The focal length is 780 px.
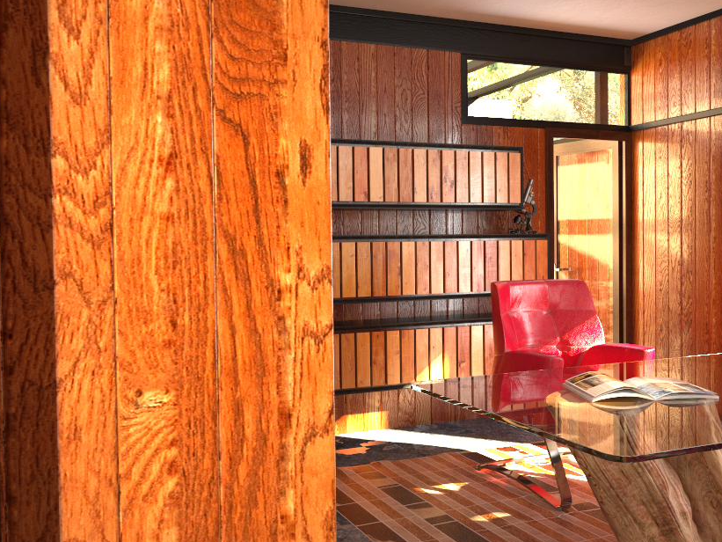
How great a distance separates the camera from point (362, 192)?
4416 mm

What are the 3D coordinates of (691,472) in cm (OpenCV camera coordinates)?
(111, 68, 262)

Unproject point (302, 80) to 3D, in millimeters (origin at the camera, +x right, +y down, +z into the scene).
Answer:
(-75, -242, 989)

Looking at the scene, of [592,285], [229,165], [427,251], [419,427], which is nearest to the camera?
[229,165]

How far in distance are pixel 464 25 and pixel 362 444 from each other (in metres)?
2.70

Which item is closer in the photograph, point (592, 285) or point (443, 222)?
point (443, 222)

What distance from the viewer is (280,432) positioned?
39.0 inches

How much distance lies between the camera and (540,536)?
9.96ft

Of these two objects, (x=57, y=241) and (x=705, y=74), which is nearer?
(x=57, y=241)

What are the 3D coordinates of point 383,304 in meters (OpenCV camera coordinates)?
(0.14, 0.21, 4.84)

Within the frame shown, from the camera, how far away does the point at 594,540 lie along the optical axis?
9.80 ft

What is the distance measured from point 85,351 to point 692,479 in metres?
2.34

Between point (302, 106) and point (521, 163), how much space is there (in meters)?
4.04

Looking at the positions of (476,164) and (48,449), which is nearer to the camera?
(48,449)

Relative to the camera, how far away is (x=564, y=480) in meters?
3.33

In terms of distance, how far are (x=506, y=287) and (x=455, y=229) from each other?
46.3 inches

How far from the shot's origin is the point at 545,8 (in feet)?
15.6

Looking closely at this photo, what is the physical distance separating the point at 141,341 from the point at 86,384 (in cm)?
8

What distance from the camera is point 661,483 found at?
95.5 inches

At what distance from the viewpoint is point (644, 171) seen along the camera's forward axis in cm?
545

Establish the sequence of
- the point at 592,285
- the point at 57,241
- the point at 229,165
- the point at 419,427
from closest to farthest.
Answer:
the point at 57,241, the point at 229,165, the point at 419,427, the point at 592,285

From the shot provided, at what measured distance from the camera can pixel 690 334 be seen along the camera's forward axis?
511cm

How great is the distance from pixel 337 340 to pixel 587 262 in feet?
7.95
